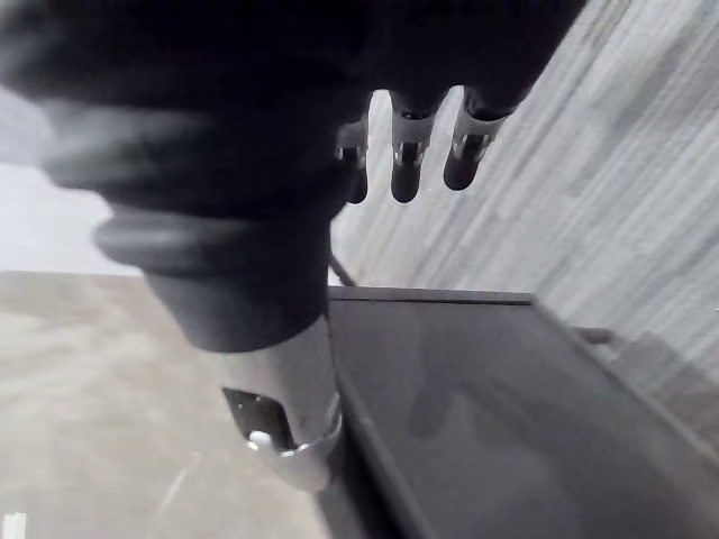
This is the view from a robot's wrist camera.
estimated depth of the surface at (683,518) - 0.13 meters
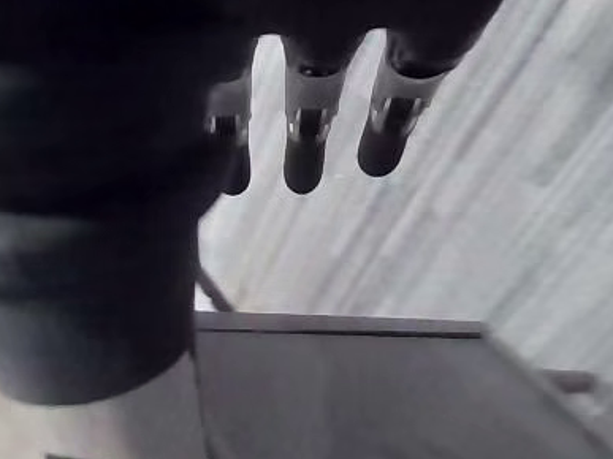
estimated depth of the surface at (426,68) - 0.12 meters
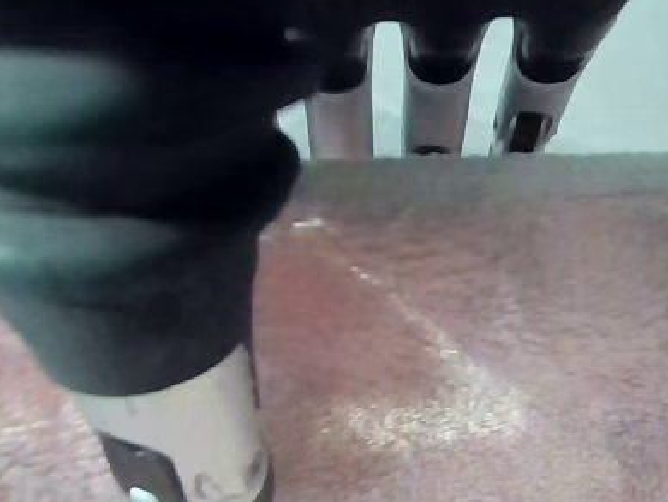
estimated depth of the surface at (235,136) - 0.06 meters
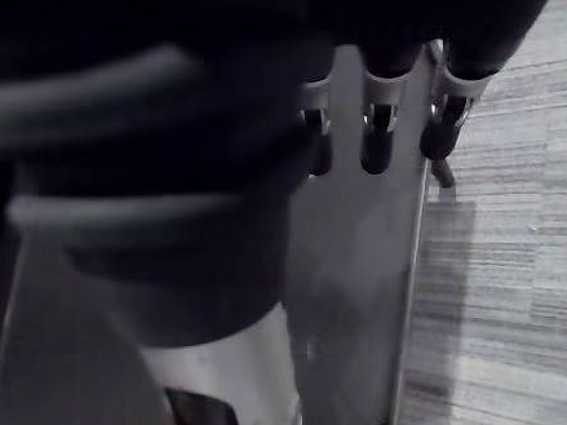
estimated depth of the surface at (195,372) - 0.06 meters
